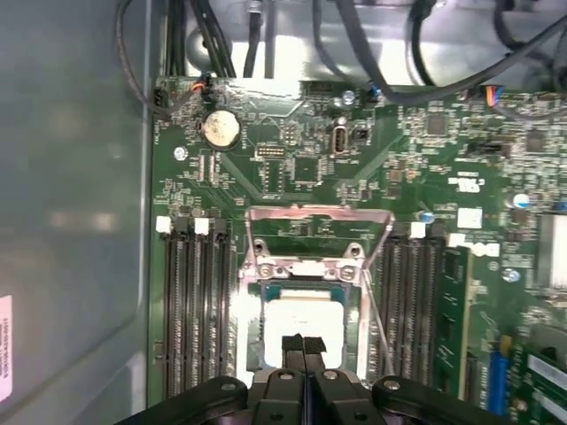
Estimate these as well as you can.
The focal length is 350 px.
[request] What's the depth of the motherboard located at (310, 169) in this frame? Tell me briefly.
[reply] The motherboard located at (310, 169) sits about 203 millimetres away.
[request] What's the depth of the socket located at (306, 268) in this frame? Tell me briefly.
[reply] The socket located at (306, 268) sits about 199 millimetres away.
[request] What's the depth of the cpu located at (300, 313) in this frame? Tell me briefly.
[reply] The cpu located at (300, 313) sits about 198 millimetres away.
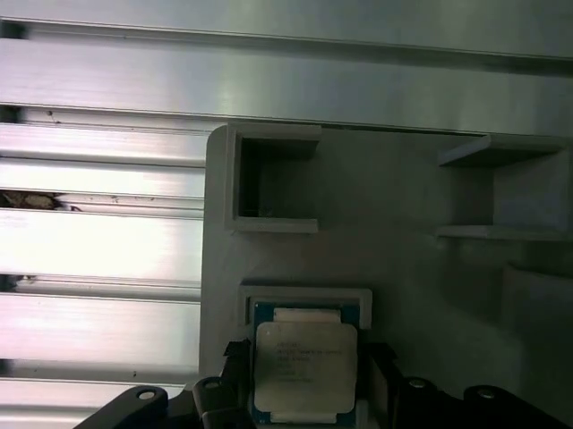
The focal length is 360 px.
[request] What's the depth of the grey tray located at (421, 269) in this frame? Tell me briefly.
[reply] The grey tray located at (421, 269) sits about 164 millimetres away.
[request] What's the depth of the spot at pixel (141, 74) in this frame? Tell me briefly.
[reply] The spot at pixel (141, 74) sits about 166 millimetres away.
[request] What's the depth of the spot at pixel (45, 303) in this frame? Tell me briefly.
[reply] The spot at pixel (45, 303) sits about 166 millimetres away.
